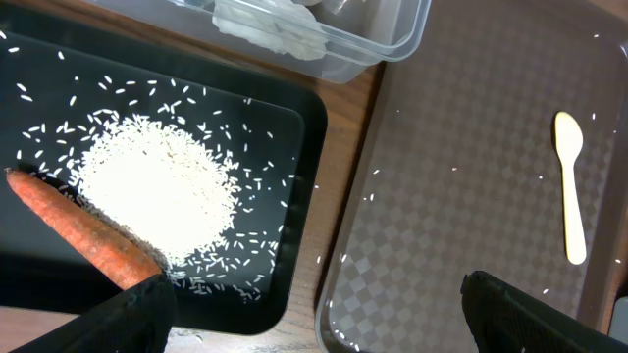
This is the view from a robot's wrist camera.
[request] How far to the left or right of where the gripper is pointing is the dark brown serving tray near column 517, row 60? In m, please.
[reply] Right: 0.207 m.
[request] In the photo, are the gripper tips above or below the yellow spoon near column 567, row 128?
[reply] Below.
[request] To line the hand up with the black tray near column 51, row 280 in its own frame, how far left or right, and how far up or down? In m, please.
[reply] Left: 0.196 m and down: 0.099 m.
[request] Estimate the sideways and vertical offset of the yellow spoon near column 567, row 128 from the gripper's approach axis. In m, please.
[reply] Right: 0.266 m and down: 0.029 m.
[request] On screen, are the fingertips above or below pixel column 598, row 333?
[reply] Above.
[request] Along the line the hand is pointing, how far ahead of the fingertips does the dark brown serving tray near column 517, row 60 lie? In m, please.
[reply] 0.275 m.
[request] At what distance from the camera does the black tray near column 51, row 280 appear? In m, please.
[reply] 0.233 m.
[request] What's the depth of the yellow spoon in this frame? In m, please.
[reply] 0.334 m.
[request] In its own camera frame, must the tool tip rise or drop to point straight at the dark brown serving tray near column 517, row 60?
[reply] Up.
